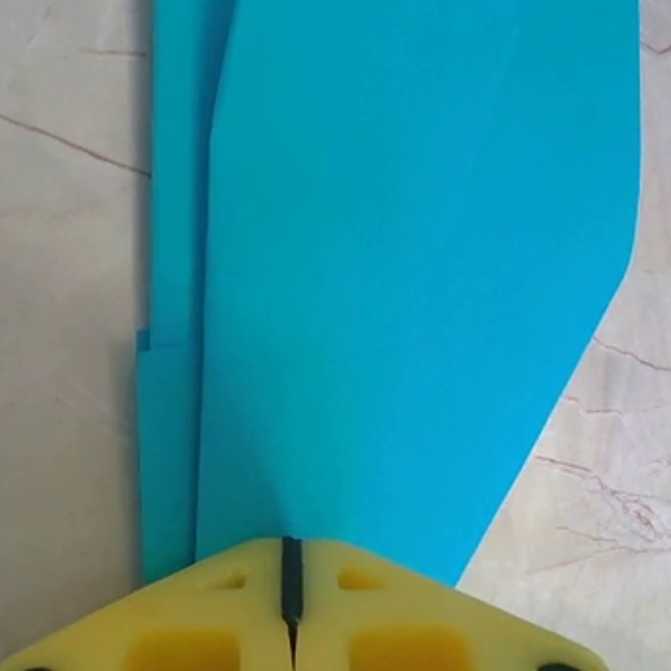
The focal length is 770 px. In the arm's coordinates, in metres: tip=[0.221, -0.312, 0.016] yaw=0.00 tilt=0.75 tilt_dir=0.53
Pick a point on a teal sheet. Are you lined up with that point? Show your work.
Teal sheet: pixel (417, 107)
Spot straight below the gripper: (275, 574)
Error right in the picture ≈ 0.021 m
Error up in the picture ≈ 0.059 m
Picture right, in the arm's axes = (cos(yaw), sin(yaw)) = (cos(0.00), sin(0.00)) = (1.000, 0.000)
Picture up, in the arm's axes = (-sin(yaw), cos(yaw)) = (0.000, 1.000)
Move = error right × picture right + error up × picture up = 0.021 × (1.000, 0.000) + 0.059 × (0.000, 1.000) = (0.021, 0.059) m
New position = tip + move = (0.221, -0.312) + (0.021, 0.059) = (0.242, -0.253) m
Distance to move = √(0.021² + 0.059²) = 0.063 m
Lined up (within 0.02 m)? 0.063 ≥ 0.02, so no
